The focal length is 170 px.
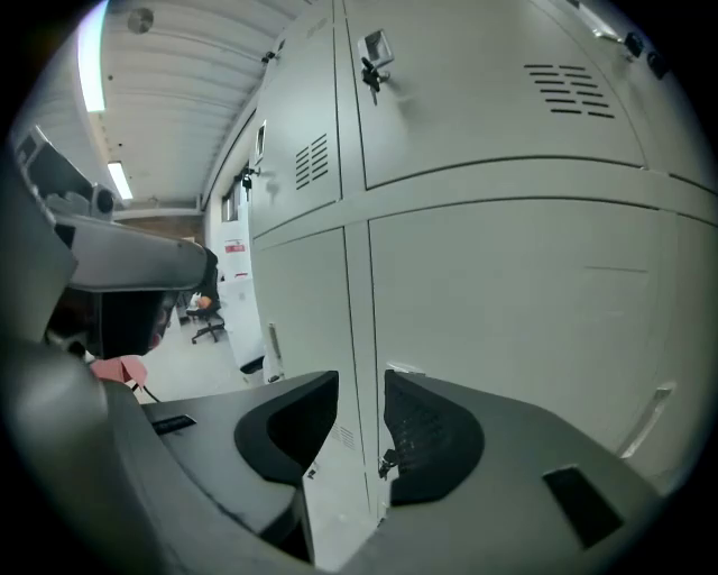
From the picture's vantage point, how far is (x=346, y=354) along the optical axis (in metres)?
0.20

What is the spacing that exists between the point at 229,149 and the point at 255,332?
97.42 inches

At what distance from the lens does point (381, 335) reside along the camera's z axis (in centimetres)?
16.6

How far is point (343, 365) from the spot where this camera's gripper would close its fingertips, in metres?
0.12

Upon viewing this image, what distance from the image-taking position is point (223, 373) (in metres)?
1.24

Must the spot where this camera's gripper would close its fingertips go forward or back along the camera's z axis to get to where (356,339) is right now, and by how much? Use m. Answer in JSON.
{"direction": "forward", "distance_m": 0.082}

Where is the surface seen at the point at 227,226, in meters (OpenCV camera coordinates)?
(-1.071, -0.489, 1.131)

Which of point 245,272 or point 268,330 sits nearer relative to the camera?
point 268,330

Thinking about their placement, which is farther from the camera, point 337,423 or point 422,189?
point 337,423

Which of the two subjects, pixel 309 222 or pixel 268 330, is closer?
pixel 309 222

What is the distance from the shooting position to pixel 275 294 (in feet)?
0.95

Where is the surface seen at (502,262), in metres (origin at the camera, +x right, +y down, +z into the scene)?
(0.099, -0.017, 0.096)

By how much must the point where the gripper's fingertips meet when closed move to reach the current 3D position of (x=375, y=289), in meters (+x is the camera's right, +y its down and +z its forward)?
(0.023, -0.050, 0.056)

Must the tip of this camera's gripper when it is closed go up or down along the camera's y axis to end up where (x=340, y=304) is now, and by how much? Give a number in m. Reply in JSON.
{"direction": "up", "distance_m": 0.032}

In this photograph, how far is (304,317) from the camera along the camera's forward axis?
0.24 meters

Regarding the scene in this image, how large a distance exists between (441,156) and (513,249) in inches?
3.48

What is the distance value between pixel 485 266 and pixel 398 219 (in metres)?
0.08

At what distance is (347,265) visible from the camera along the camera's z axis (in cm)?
18.0

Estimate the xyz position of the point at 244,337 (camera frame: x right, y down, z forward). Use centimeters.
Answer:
(-95.3, 42.2, 121.7)

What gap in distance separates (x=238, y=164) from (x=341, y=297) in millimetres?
3084

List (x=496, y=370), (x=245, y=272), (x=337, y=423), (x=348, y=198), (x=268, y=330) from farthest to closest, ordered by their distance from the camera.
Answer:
1. (x=245, y=272)
2. (x=268, y=330)
3. (x=337, y=423)
4. (x=348, y=198)
5. (x=496, y=370)

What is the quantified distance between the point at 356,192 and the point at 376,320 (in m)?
0.13

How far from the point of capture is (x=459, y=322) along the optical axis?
0.12 meters

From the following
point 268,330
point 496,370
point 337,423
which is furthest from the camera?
point 268,330

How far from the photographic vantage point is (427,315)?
135 millimetres

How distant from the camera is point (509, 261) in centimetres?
9.3

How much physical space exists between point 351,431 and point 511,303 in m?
0.29
